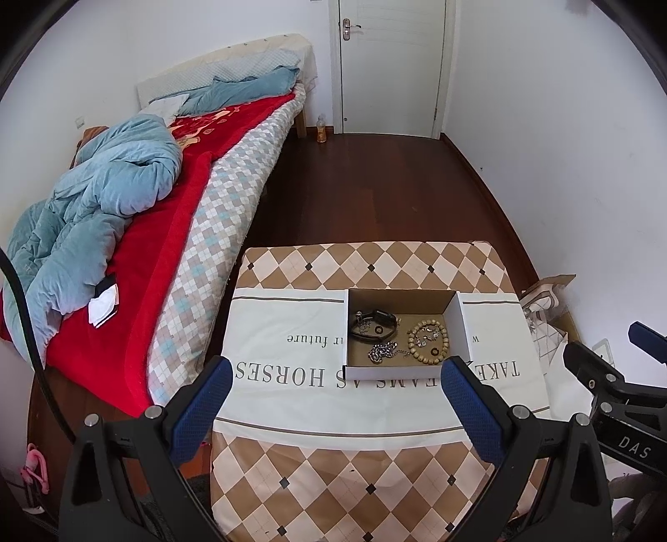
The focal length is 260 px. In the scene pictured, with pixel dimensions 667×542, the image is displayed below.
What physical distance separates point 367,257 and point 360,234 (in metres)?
0.710

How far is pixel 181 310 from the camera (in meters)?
0.423

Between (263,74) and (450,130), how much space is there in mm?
1550

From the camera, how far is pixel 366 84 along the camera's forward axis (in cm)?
155.7

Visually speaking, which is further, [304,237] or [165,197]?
[304,237]

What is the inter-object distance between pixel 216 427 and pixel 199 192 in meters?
0.589

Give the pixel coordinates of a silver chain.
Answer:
[382,352]

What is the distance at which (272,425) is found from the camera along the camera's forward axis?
0.325 m

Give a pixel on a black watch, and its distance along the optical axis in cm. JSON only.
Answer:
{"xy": [377, 323], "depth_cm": 42.2}

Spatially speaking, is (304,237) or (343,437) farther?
(304,237)

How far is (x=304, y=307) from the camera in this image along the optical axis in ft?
1.458

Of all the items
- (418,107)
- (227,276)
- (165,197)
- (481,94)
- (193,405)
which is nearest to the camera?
(193,405)

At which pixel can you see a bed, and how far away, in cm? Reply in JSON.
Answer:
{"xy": [175, 234], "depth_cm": 50.3}

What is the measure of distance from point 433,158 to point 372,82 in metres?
0.789

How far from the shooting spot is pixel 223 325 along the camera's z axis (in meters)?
0.514

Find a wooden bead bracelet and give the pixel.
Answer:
(430, 340)

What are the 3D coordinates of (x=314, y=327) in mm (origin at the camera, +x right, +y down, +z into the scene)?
(-34, 74, 421)

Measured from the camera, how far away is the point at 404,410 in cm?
33.5

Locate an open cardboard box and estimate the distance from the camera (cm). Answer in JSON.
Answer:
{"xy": [461, 323], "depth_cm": 34.9}

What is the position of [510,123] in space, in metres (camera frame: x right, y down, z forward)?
(0.928, -0.847, 0.917)

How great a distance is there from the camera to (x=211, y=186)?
0.641m

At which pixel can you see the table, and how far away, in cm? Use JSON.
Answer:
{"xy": [334, 480], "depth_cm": 27.7}

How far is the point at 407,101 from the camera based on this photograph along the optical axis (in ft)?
5.440
